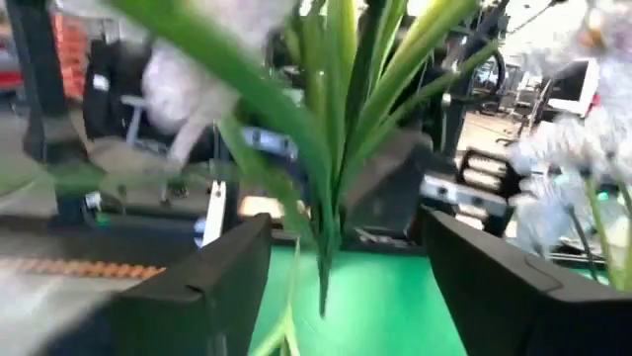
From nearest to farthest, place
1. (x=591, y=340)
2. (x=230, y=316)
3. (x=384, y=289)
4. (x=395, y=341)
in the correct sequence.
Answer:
(x=591, y=340) → (x=230, y=316) → (x=395, y=341) → (x=384, y=289)

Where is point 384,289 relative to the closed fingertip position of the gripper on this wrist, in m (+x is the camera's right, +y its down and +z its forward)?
(0.098, 0.155, 0.384)

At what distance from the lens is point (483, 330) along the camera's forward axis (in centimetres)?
7.7

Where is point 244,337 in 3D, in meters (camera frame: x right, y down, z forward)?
(-0.018, 0.041, 0.082)

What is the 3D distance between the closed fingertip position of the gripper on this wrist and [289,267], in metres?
0.43

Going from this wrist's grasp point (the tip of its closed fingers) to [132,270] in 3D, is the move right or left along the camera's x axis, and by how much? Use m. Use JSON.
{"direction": "left", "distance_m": 0.268}

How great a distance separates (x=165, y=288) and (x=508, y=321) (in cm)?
7.1

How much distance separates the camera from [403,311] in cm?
45.0

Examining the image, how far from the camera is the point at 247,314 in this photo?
3.25 inches

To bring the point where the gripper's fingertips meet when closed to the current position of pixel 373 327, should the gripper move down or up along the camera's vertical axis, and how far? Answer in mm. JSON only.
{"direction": "down", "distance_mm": 177}

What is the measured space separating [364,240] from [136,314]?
57.8 cm

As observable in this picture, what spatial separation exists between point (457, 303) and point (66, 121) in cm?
59.7

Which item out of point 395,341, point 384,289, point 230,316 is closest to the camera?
point 230,316

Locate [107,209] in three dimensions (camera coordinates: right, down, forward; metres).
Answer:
(-0.352, 0.056, 0.546)

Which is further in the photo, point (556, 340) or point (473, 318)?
point (473, 318)

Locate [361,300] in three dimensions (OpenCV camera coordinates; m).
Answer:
(0.069, 0.178, 0.462)

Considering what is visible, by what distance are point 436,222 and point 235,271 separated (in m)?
0.06

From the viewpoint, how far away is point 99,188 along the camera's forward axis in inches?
20.74

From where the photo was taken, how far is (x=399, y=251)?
59.9 centimetres

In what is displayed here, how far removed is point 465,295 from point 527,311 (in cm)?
2.2

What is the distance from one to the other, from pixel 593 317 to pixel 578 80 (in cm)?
408.6

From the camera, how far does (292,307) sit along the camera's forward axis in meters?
0.43

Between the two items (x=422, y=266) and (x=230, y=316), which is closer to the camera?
(x=230, y=316)

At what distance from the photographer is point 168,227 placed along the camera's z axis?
52.5 centimetres

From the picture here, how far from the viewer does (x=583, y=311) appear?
0.05 meters

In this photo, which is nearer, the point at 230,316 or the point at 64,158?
the point at 230,316

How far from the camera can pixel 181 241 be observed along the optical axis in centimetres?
52.6
